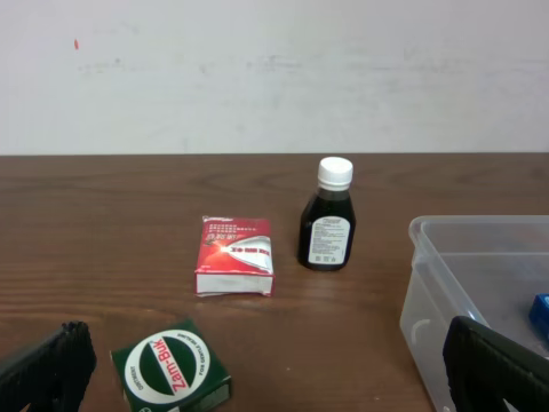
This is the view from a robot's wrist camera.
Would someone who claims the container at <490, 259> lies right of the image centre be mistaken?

no

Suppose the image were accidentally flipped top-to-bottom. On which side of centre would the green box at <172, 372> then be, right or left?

left

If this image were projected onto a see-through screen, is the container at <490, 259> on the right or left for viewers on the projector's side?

right

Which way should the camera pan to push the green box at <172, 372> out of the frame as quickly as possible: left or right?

right

